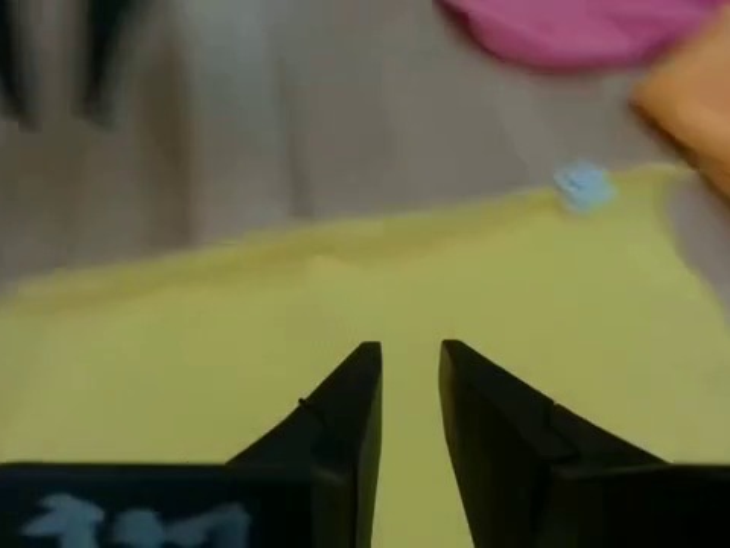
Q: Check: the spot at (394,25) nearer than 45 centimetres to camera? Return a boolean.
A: true
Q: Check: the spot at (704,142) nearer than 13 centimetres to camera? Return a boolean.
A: false
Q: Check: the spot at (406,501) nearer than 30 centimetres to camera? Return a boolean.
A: true
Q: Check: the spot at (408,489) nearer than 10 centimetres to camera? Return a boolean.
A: false
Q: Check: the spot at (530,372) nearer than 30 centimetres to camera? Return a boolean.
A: true
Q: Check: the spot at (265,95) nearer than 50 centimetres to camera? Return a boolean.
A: true
